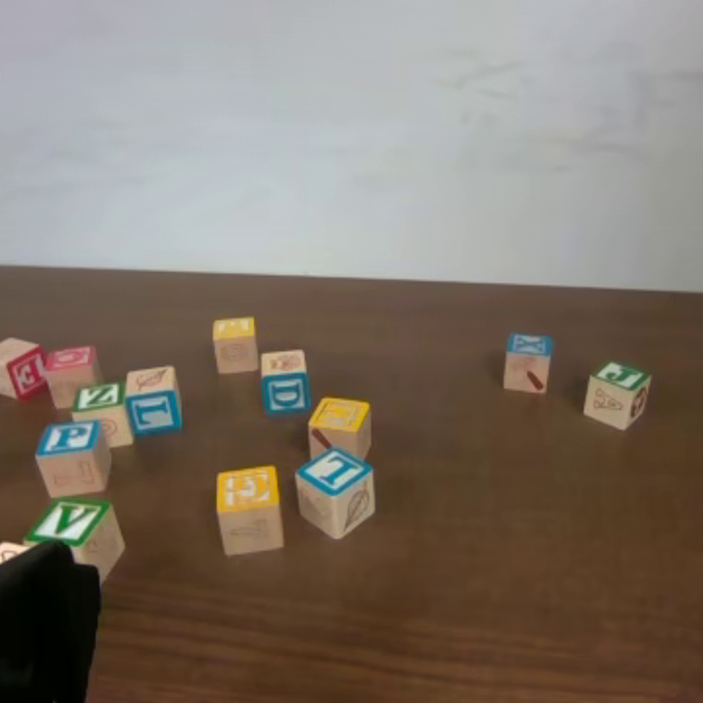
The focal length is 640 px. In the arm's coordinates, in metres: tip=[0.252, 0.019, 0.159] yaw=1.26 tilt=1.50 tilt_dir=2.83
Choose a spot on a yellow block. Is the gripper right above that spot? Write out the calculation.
Yellow block: pixel (248, 485)
Where the gripper would land: below the image
Gap right in the image ≈ -0.078 m
Gap up in the image ≈ 0.189 m
Image right, in the arm's axes = (cos(yaw), sin(yaw)) = (cos(1.26), sin(1.26)) = (0.306, 0.952)
Image up, in the arm's axes = (-sin(yaw), cos(yaw)) = (-0.952, 0.306)
Move = gap right * image right + gap up * image up = -0.078 * (0.306, 0.952) + 0.189 * (-0.952, 0.306) = (-0.204, -0.016) m
Goal = tip + move = (0.252, 0.019) + (-0.204, -0.016) = (0.048, 0.003) m
Length of the move = sqrt((-0.204)^2 + (-0.016)^2) = 0.205 m
Lined up (within 0.02 m)? 0.205 >= 0.02, so no
